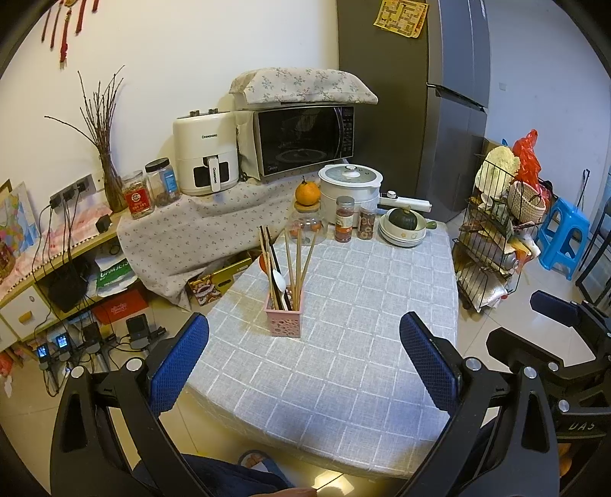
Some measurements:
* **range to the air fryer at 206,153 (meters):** 0.698
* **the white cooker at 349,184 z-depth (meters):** 0.741
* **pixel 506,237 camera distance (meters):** 0.558
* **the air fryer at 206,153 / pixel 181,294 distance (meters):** 0.546
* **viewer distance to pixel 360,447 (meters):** 0.304
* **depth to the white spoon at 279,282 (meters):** 0.470
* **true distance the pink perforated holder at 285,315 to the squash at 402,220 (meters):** 0.501
